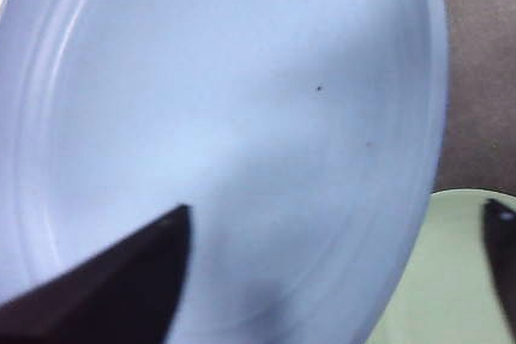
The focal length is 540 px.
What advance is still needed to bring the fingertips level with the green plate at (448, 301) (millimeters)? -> Around 179 mm forward.
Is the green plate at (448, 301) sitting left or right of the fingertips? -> Right, I think.
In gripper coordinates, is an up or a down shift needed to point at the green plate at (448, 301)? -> It's down.
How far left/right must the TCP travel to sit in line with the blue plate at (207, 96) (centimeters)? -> Approximately 4.0 cm to the left.
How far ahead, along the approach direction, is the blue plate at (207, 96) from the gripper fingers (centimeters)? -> 4.5 cm in the pointing direction.
